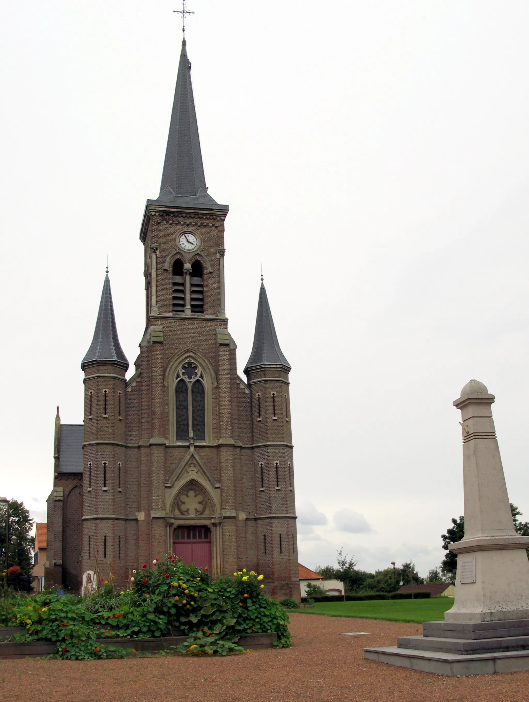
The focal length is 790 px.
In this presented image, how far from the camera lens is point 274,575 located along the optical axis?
124 ft

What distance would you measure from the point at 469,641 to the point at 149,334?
30737mm

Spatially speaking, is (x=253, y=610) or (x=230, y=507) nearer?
(x=253, y=610)

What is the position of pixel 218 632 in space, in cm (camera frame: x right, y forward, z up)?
(-90, 1551, -552)

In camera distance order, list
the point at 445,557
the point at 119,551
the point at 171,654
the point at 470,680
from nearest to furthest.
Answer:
the point at 470,680 → the point at 171,654 → the point at 119,551 → the point at 445,557

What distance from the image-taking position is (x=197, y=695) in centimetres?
1041

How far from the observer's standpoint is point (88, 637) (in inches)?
598

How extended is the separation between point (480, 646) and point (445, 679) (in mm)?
1031

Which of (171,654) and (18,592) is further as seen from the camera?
(18,592)

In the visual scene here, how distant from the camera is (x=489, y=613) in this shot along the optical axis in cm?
1203

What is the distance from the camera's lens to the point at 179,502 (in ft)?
126

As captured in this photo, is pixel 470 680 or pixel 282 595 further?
pixel 282 595

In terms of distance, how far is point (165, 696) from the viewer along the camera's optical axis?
34.4 ft

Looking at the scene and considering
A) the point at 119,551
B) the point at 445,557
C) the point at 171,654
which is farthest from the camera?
the point at 445,557

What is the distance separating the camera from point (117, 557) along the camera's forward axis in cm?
3641

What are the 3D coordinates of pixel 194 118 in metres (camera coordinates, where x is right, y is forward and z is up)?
(-4.21, 47.38, 13.96)

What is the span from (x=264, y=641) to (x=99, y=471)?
2259 cm

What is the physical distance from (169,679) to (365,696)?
3.59 metres

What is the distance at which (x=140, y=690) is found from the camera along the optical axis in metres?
11.0

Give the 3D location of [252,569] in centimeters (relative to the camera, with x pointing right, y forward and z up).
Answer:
(-56, 3794, -1050)

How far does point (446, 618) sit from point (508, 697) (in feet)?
12.2

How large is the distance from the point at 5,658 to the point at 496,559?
910 cm

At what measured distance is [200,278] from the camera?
4281cm
